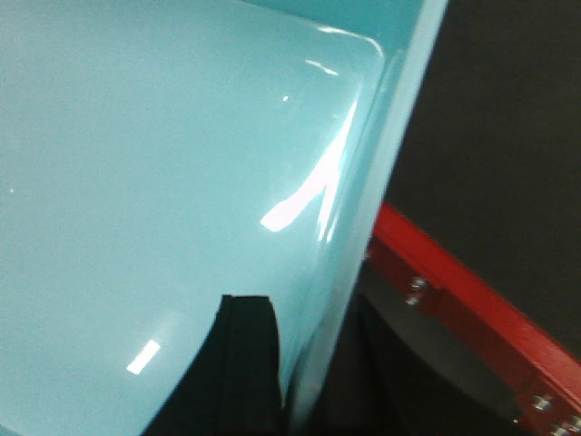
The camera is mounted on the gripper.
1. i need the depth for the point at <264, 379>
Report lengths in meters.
Estimated at 0.077m.
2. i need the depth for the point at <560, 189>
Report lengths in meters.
Estimated at 0.446m.
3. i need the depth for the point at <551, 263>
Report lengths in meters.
Estimated at 0.416m.
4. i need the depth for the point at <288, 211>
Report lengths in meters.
Estimated at 0.179m.
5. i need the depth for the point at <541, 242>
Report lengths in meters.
Estimated at 0.427m.
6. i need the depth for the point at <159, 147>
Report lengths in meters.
Estimated at 0.192m.
